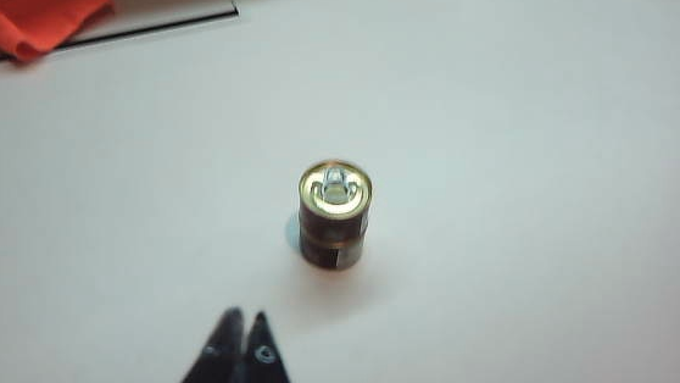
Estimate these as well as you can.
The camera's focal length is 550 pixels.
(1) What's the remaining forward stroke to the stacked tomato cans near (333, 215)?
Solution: 0.242 meters
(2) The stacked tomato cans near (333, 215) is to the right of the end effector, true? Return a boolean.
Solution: true
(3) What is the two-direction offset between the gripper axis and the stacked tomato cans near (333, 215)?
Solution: right by 0.030 meters, then down by 0.174 meters
